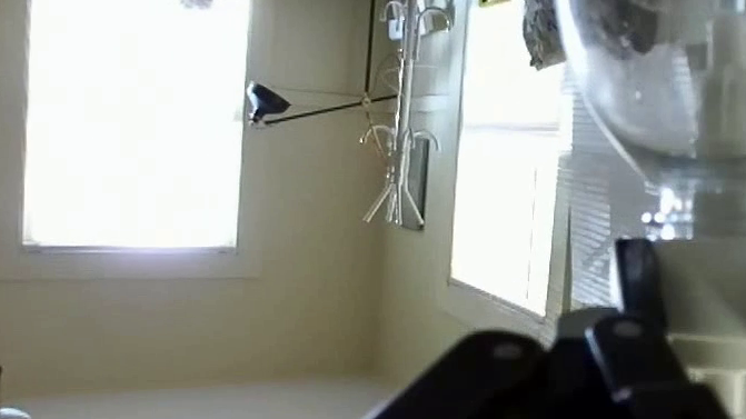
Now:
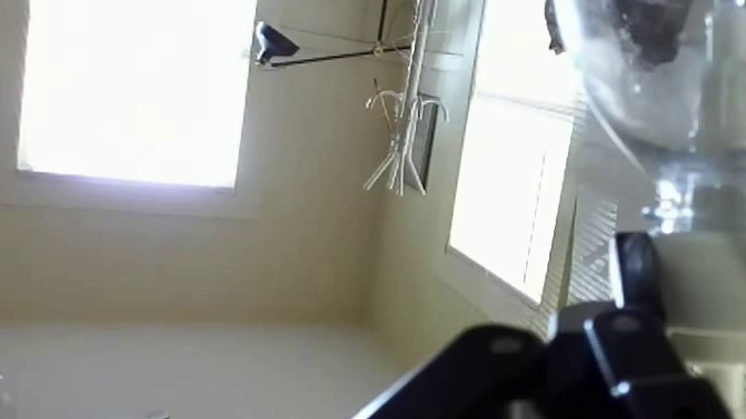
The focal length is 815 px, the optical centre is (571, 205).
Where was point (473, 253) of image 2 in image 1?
[474, 281]
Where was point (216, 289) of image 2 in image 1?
[224, 348]
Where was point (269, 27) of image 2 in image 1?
[260, 85]
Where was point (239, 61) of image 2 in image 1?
[233, 123]
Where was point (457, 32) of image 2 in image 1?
[441, 72]
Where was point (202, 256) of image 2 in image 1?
[209, 316]
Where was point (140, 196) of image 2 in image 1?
[144, 261]
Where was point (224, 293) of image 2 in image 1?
[232, 352]
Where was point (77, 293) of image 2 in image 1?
[87, 363]
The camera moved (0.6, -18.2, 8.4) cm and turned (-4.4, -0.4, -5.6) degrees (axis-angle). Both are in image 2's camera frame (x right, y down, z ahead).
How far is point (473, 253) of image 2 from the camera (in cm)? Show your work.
In image 1: (474, 281)
Lens distortion: small
With the camera's turn undone = (474, 281) rotated by (4.4, 0.4, 5.6) degrees = (476, 209)
Disparity in y = 209 − 253 = -44 px
Pixels from centre = 209 − 205 = 4 px
Depth = (focal length × move down − pixels from centre × move ahead) ÷ disparity = (815 × (-18.2) − 4 × 8.4) ÷ (-44) = (-14833 − 33.6) ÷ (-44) = -14866.6 ÷ (-44) = 337.9 cm
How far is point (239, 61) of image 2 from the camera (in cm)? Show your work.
In image 1: (233, 123)
Lens distortion: small
With the camera's turn undone = (233, 123) rotated by (4.4, 0.4, 5.6) degrees = (248, 27)
Disparity in y = 27 − 61 = -34 px
Pixels from centre = 27 − 205 = -178 px
Depth = (focal length × move down − pixels from centre × move ahead) ÷ disparity = (815 × (-18.2) − (-178) × 8.4) ÷ (-34) = (-14833 − (-1495.2)) ÷ (-34) = -13337.8 ÷ (-34) = 392.3 cm
